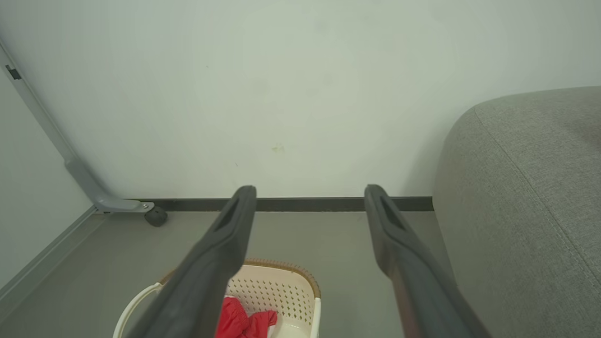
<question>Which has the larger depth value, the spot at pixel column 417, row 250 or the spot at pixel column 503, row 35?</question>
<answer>spot at pixel column 503, row 35</answer>
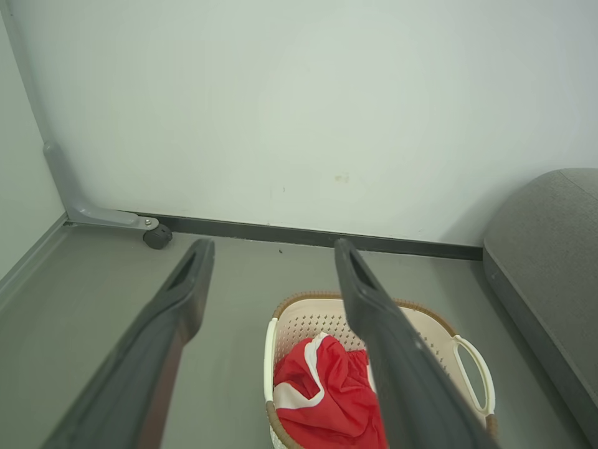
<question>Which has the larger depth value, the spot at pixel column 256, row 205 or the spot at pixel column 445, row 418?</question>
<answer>spot at pixel column 256, row 205</answer>
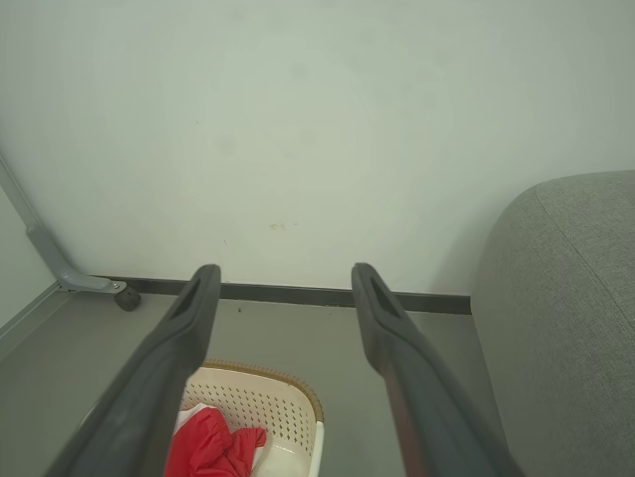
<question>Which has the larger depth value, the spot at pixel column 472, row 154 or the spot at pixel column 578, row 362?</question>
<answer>spot at pixel column 472, row 154</answer>
